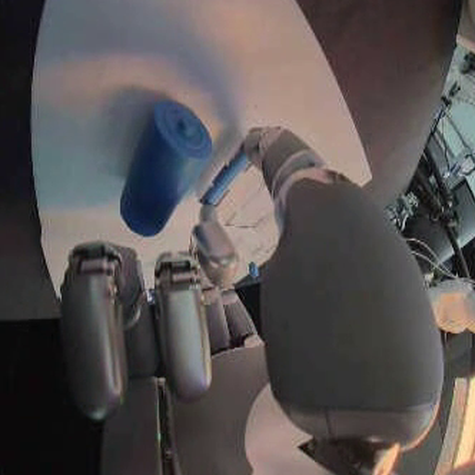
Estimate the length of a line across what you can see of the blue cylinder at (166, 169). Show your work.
Actual size ≈ 6.4 cm
Endpoints: (140, 235), (190, 110)
Apparent size = √((190 − 140)² + (235 − 110)²) = 135 px
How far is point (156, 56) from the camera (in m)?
0.065
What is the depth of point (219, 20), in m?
0.065
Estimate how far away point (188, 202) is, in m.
0.148
